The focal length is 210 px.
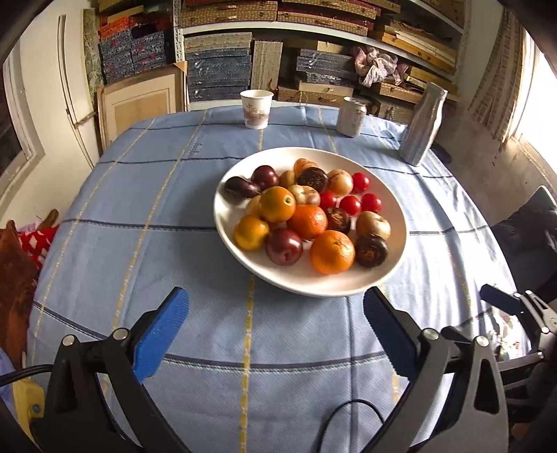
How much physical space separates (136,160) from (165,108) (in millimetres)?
909

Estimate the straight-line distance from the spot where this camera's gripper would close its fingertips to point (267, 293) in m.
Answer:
0.099

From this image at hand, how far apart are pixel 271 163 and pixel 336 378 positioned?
0.307 meters

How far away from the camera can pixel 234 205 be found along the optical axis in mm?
274

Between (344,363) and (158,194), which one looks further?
(158,194)

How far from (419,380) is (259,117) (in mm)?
499

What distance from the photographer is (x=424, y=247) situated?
0.900 feet

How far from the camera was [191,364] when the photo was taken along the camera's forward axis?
168 mm

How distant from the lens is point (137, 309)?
19.4 centimetres

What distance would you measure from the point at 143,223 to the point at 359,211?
304mm

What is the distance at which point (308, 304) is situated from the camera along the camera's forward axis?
218 millimetres

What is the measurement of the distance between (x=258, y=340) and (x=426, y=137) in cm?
51.4

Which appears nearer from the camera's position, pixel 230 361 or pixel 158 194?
pixel 230 361

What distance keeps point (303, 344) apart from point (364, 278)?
9.7 centimetres

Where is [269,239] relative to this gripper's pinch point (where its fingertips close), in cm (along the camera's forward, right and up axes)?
(8.5, -0.5, 2.5)

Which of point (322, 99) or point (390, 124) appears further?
point (322, 99)

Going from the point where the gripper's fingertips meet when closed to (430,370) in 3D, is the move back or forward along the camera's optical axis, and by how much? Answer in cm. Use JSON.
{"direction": "back", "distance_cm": 8.7}

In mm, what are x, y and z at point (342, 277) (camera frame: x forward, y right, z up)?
(227, 74, -53)

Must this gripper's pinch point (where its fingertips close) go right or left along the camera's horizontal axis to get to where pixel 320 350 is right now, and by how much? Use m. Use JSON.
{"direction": "right", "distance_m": 0.045}

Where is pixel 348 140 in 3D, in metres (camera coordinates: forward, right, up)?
(0.454, 0.172, 0.210)

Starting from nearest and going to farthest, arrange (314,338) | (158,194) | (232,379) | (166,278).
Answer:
(232,379) → (314,338) → (166,278) → (158,194)

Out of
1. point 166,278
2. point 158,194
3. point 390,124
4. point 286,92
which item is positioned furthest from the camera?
point 286,92

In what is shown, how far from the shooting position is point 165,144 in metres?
0.405

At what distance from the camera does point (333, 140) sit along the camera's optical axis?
44.8cm

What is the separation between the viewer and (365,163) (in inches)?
15.64

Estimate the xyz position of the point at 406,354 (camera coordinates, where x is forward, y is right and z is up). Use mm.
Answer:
(61, 51, -48)

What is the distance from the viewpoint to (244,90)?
43.61 inches
